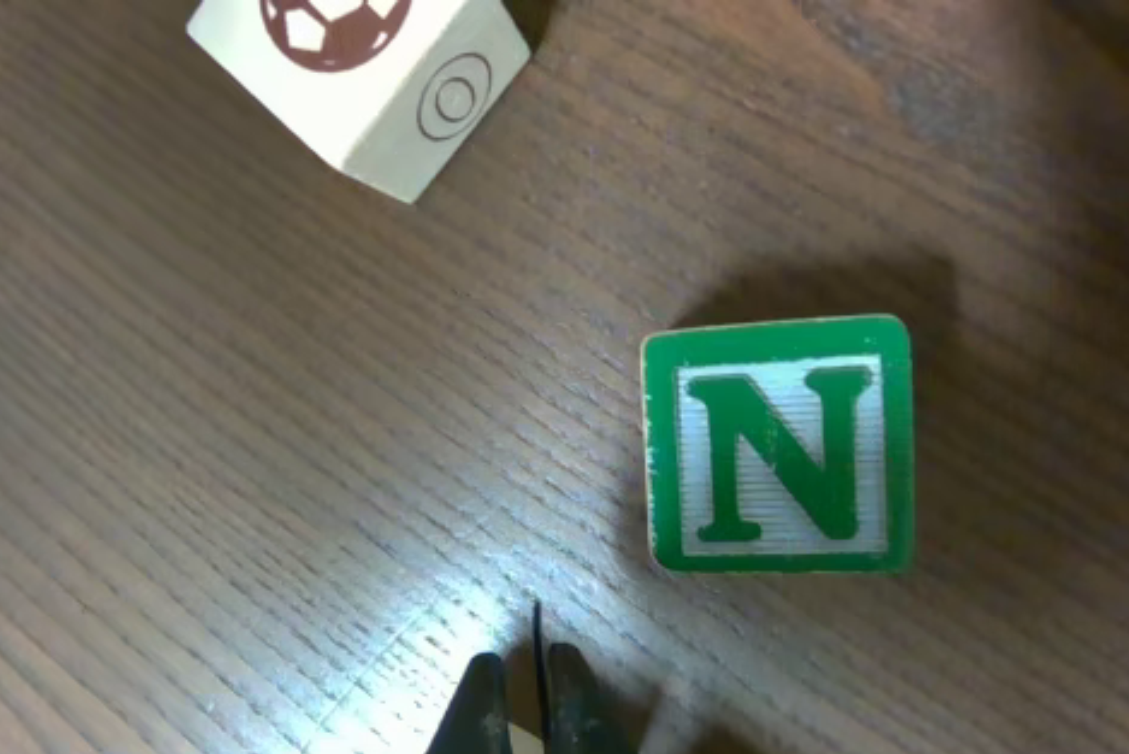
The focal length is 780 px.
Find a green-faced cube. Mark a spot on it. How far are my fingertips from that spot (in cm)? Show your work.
Where the fingertips would meet: at (503, 717), depth ≈ 9.5 cm
Green-faced cube: at (778, 396), depth ≈ 8.8 cm
Forward = object depth − fingertip depth = 8.8 − 9.5 = -0.7 cm
Right of the fingertips ≈ 3.1 cm
Down from the fingertips ≈ -3.9 cm
Total distance = √(forward² + right² + down²) = √((-0.7)² + 3.1² + (-3.9)²) = 5.0 cm
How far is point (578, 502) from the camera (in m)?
0.125
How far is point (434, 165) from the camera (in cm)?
12.1
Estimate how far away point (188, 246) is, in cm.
13.8
